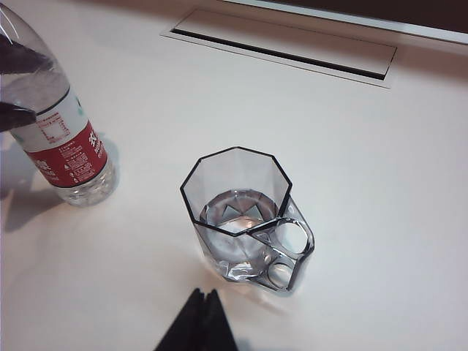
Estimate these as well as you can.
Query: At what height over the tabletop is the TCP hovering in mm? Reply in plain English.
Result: The tips are 198 mm up.
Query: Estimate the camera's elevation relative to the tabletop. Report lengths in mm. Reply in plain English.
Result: It's 295 mm up.
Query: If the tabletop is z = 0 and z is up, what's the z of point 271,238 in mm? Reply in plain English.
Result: It's 92 mm up.
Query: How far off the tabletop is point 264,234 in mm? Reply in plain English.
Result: Its height is 95 mm.
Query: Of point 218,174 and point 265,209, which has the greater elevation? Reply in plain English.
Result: It's point 218,174.
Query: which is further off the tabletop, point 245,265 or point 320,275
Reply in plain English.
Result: It's point 245,265.
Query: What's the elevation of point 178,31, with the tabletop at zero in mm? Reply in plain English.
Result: Its height is 0 mm.
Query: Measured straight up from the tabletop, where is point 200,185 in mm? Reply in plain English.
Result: Its height is 86 mm.
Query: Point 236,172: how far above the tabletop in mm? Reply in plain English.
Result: Its height is 79 mm.
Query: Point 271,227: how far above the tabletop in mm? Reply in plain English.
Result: It's 99 mm up.
